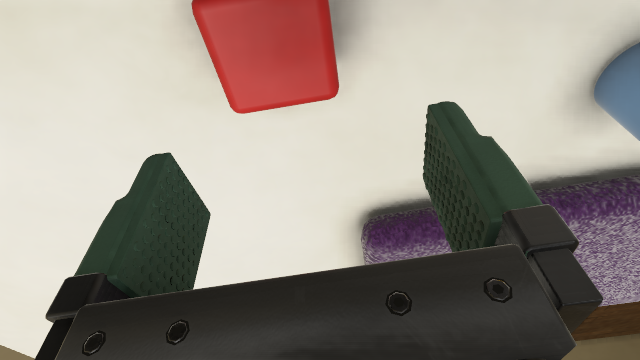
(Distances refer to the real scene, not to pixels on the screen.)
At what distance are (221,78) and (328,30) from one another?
0.071 m

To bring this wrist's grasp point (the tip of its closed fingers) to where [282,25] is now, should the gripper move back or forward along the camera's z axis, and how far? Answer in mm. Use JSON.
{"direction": "forward", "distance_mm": 48}

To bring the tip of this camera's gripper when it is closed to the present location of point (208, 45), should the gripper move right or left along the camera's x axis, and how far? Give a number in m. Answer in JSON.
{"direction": "left", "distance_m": 0.058}

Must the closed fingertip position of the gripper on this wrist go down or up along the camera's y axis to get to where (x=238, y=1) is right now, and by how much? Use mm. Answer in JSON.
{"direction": "up", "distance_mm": 88}

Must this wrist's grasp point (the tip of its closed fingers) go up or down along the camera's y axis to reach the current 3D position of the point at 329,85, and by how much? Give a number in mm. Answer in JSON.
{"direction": "up", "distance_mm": 54}

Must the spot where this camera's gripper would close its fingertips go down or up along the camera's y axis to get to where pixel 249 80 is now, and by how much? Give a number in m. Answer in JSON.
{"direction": "up", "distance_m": 0.056}

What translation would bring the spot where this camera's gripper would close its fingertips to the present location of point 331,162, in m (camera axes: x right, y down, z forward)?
(0.017, -0.012, 0.194)

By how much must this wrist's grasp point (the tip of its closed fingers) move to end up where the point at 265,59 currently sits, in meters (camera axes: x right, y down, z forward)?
(-0.026, -0.066, 0.061)

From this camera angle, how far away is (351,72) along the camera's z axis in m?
0.260

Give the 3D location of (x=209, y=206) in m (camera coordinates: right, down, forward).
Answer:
(-0.123, 0.029, 0.361)

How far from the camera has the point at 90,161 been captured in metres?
0.307

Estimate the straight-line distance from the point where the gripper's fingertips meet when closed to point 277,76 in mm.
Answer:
92

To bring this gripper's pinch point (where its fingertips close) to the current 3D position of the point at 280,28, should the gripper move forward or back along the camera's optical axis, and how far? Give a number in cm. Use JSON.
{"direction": "forward", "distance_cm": 4.9}

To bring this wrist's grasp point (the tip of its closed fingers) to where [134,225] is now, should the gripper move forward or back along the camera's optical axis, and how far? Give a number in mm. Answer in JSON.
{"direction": "back", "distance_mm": 34}

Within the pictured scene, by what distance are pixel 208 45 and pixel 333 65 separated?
0.242 feet

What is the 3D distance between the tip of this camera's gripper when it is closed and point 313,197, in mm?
231

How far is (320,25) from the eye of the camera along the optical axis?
0.181m

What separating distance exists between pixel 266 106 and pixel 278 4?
6.3 centimetres

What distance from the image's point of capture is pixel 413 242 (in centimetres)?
35.0

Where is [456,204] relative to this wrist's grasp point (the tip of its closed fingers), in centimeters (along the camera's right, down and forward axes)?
(4.8, 1.3, -3.1)
